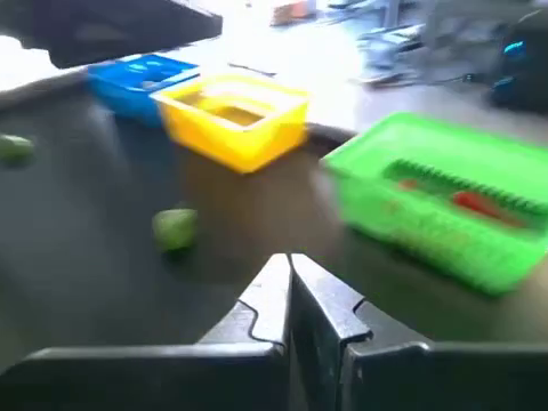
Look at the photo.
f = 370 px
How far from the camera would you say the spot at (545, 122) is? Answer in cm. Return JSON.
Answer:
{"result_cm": 225.2}
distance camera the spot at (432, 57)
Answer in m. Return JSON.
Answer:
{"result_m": 3.009}
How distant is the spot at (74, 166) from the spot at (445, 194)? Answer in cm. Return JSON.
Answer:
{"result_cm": 38.5}
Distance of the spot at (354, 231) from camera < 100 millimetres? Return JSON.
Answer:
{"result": false}
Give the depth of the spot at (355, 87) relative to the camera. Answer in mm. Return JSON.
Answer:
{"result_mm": 2850}
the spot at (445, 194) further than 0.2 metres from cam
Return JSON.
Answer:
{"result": true}
